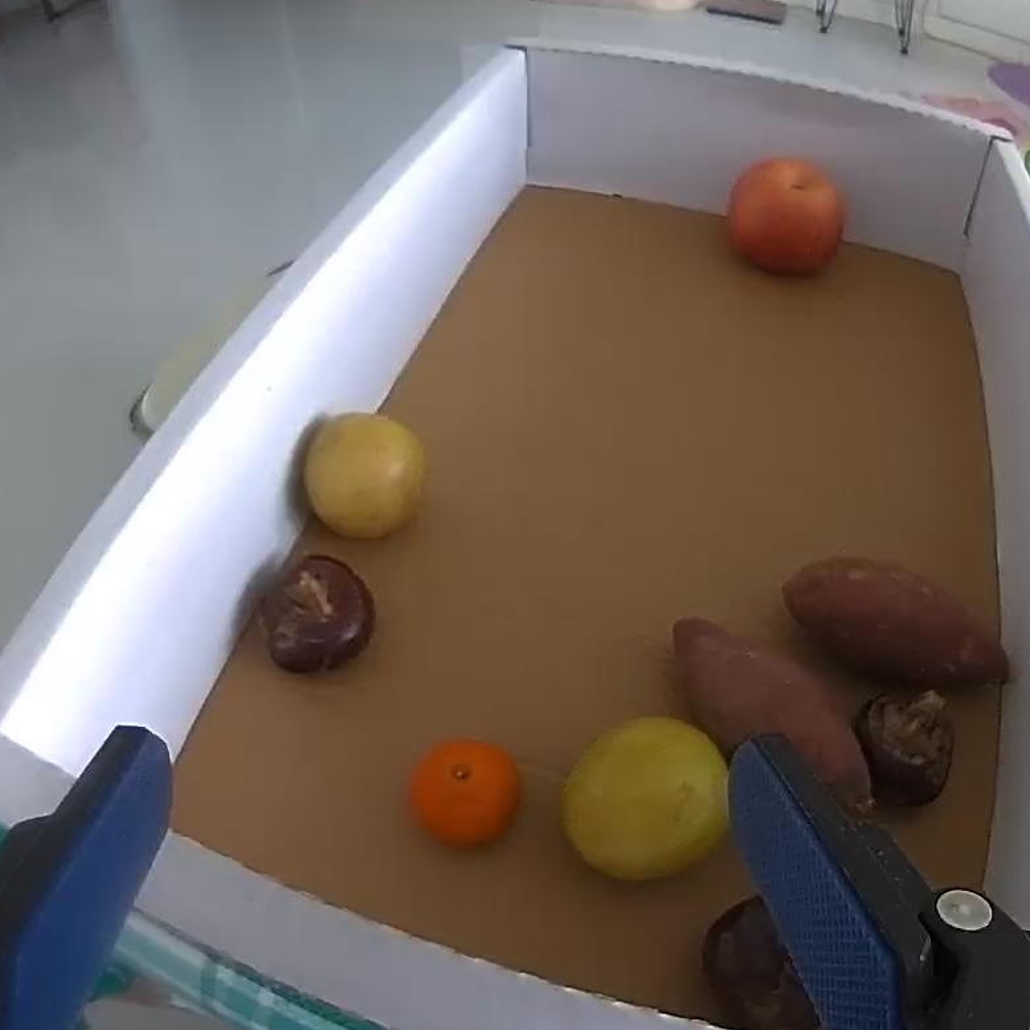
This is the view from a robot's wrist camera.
1. Point to a sweet potato, then give the depth in m. Write 'missing' for anything that's not in the picture.
<773, 708>, 0.222 m
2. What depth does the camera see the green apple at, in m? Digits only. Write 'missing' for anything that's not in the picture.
missing
3. Point to a yellow-green fruit. Write 'missing' for anything that's not in the picture.
<644, 797>
4. Point to a dark round fruit, then give the depth in m. Write 'missing' for anything that's not in the picture.
<319, 616>, 0.266 m
5. Along the viewing direction, how far away is the red apple, in m? Digits only. Write 'missing' for anything that's not in the picture.
0.380
